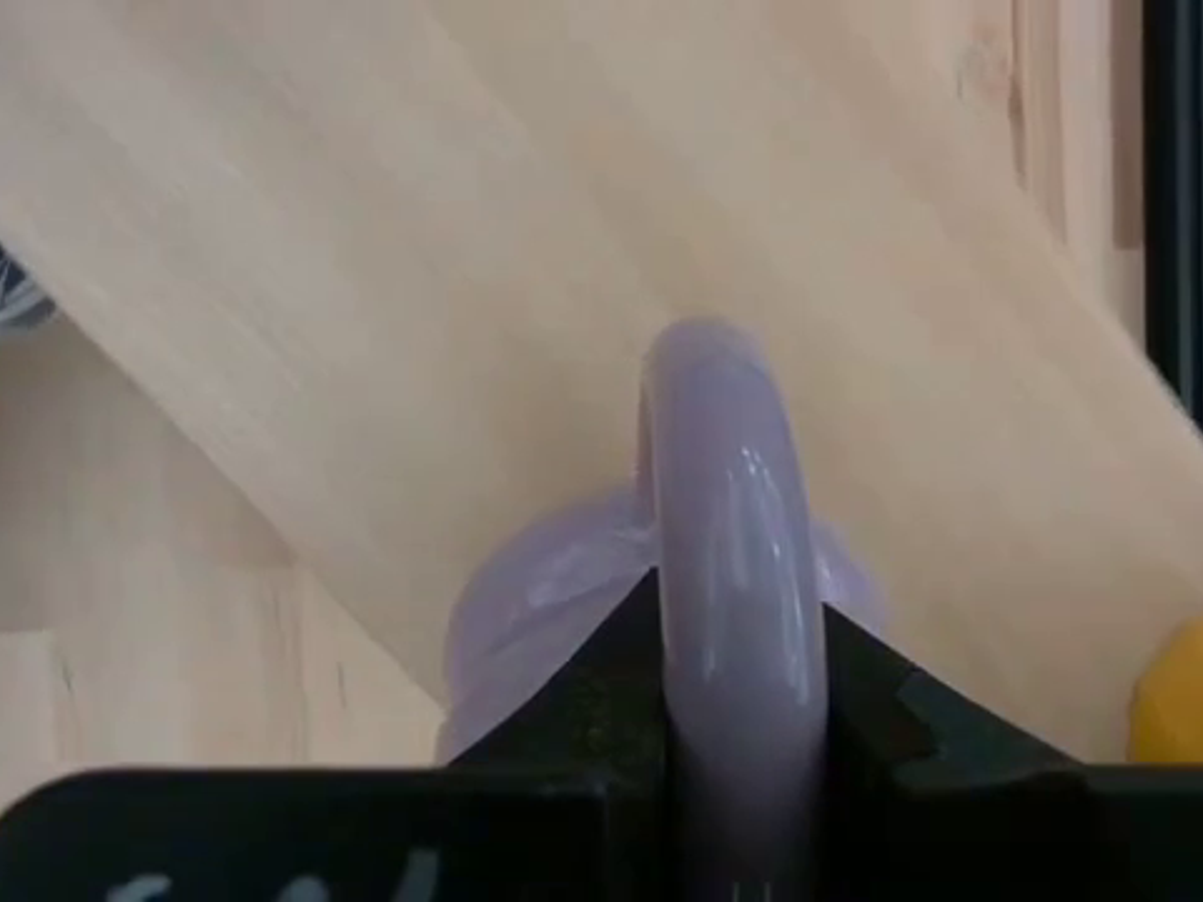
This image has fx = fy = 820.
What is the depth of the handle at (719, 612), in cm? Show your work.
Physical size ≈ 1.5 cm
Edges: (662, 619), (819, 601)
Size in pixels = √((819 − 662)² + (619 − 601)²) = 158 px
Distance from the camera = focal length × physical size / size in pixels = 820 × 1.5 / 158 = 7.8 cm
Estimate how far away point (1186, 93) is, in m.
0.369
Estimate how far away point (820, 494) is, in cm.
21.1
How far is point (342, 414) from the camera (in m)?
0.189
